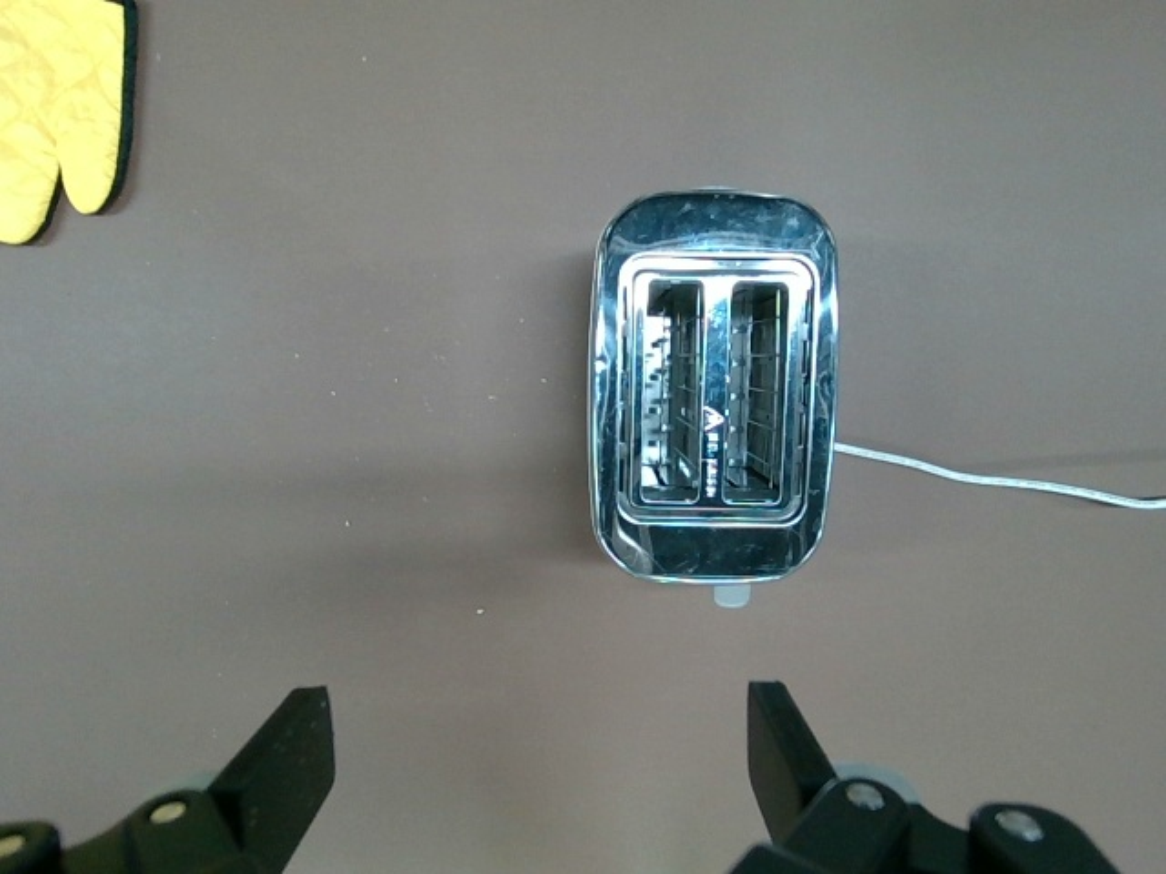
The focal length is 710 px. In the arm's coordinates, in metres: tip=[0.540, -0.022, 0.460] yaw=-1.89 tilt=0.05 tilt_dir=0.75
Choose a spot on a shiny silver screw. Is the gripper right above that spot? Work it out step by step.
Shiny silver screw: pixel (1017, 823)
Going straight down, the gripper lands at: (591, 457)
Error right in the image ≈ 0.072 m
Error up in the image ≈ 0.012 m (measured in the arm's xy plane; from this camera angle, the point appears below the landing spot)
Image right, in the arm's axes = (cos(yaw), sin(yaw)) = (cos(-1.89), sin(-1.89)) = (-0.314, -0.949)
Image up, in the arm's axes = (-sin(yaw), cos(yaw)) = (0.949, -0.314)
Move = error right * image right + error up * image up = 0.072 * (-0.314, -0.949) + 0.012 * (0.949, -0.314) = (-0.011, -0.072) m
New position = tip + move = (0.540, -0.022) + (-0.011, -0.072) = (0.529, -0.094) m
Distance to move = sqrt((-0.011)^2 + (-0.072)^2) = 0.073 m
Lined up (within 0.02 m)? 0.073 >= 0.02, so no
